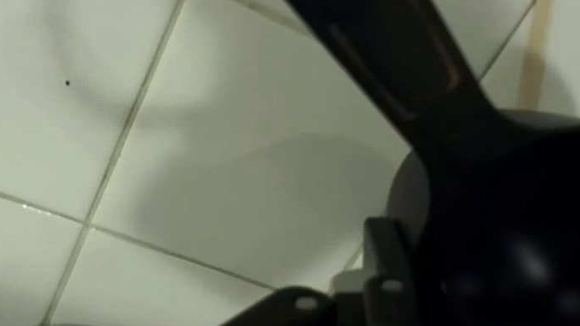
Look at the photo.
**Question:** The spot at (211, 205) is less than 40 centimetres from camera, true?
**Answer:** yes

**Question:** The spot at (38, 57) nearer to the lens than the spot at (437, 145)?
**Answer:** no

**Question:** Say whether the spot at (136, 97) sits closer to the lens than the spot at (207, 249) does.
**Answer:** yes

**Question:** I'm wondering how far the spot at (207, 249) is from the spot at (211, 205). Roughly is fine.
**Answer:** about 2 centimetres

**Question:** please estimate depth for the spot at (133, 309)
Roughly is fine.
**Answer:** about 28 centimetres

